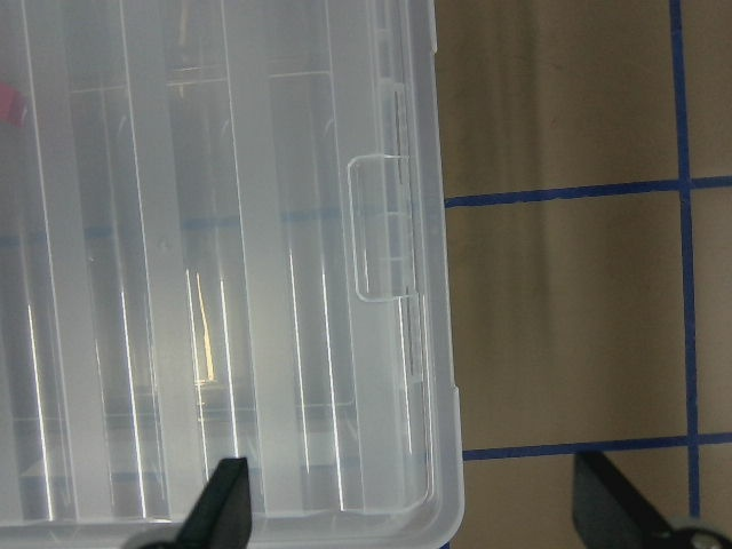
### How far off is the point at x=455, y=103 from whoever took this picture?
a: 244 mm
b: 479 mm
b

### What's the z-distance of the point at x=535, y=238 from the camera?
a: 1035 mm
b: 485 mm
b

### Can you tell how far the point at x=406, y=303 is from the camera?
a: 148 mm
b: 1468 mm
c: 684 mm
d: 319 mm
d

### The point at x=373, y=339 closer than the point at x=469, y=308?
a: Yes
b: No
a

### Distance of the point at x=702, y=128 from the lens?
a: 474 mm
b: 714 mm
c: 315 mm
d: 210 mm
a

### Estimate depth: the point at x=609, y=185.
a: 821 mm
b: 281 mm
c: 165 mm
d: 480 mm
d

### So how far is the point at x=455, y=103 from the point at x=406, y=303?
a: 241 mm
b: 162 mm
a

